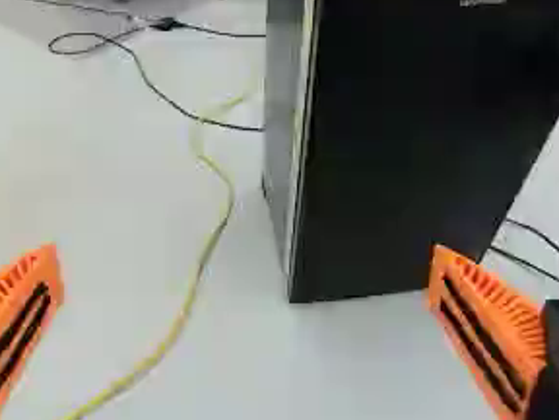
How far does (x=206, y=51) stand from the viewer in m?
1.979

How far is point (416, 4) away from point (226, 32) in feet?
5.414

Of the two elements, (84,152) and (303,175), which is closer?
(303,175)

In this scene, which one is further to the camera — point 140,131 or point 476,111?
point 140,131

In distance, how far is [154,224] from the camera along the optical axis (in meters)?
1.293

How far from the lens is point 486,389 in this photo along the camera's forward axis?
5.95 inches

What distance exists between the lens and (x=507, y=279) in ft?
4.093

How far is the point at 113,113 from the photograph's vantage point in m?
1.636

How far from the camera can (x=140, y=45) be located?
6.550 feet

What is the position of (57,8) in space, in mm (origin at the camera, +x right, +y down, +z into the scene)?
(-1156, -1044, 2235)

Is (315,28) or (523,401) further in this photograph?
(315,28)

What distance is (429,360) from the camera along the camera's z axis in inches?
42.14

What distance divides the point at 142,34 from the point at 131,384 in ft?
5.386

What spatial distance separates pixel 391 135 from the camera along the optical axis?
0.801m

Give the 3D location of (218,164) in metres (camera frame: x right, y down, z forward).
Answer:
(-0.197, -0.148, 1.477)

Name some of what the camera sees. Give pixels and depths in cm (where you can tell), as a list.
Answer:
- black fridge (443, 119): 79.6 cm
- yellow cable (230, 201)

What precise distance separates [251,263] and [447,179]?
53.7cm

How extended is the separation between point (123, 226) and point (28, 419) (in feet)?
1.675
